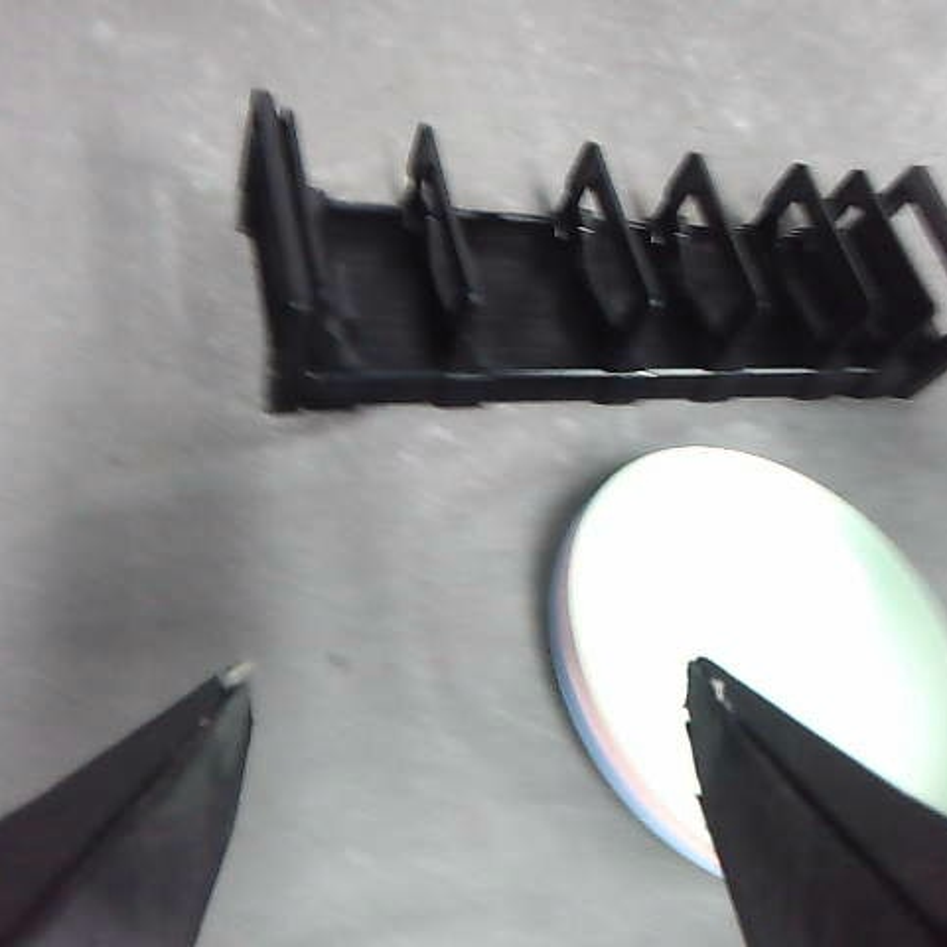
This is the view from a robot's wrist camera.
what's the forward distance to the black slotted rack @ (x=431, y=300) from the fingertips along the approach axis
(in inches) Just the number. 14.1
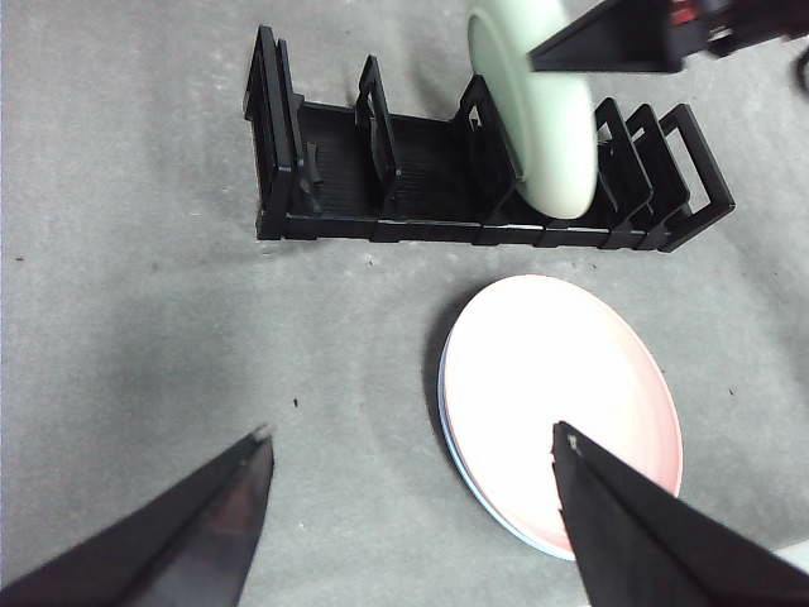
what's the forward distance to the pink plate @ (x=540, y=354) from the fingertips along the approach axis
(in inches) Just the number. 11.9
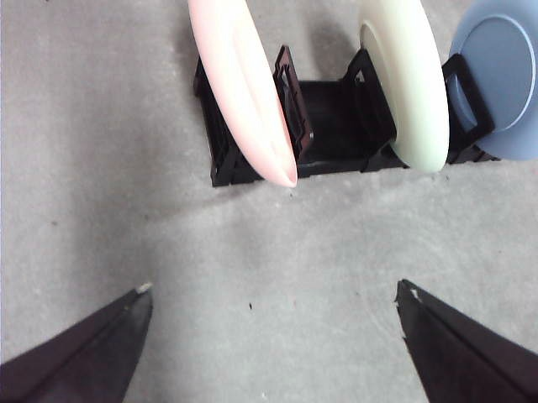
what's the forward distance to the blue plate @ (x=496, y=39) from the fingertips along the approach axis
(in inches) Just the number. 13.2
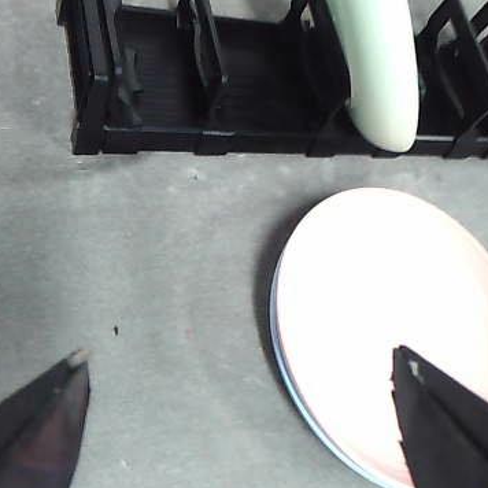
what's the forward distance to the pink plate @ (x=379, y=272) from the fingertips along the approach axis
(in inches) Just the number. 11.9
